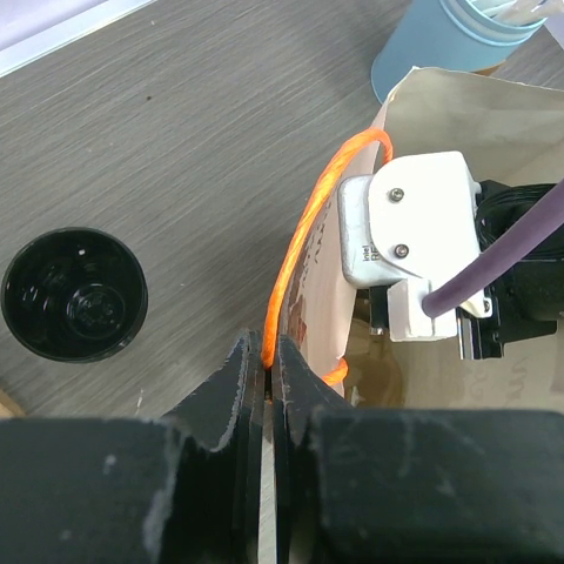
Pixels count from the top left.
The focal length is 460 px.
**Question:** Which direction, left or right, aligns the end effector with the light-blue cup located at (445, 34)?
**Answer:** Right.

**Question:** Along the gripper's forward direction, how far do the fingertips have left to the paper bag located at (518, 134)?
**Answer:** 14.7 cm.

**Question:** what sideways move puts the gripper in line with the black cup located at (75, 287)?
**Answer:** 15.8 cm left.

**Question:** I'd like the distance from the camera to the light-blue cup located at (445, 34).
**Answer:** 40.5 cm.

